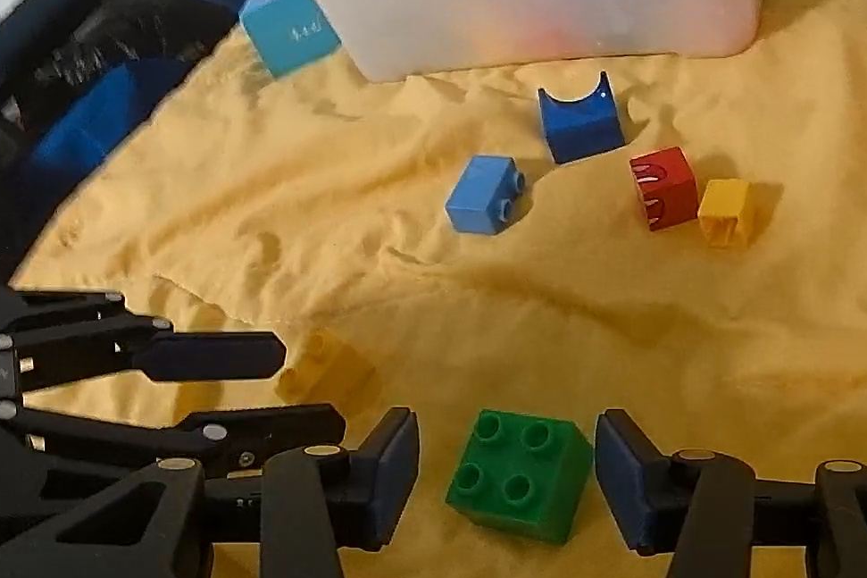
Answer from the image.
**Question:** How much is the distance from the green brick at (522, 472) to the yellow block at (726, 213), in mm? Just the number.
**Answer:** 109

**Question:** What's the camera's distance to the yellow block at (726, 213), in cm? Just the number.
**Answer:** 21.5

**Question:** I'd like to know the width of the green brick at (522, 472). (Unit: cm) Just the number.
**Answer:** 3.5

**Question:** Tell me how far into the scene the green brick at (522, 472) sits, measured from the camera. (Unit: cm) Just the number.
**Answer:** 17.5

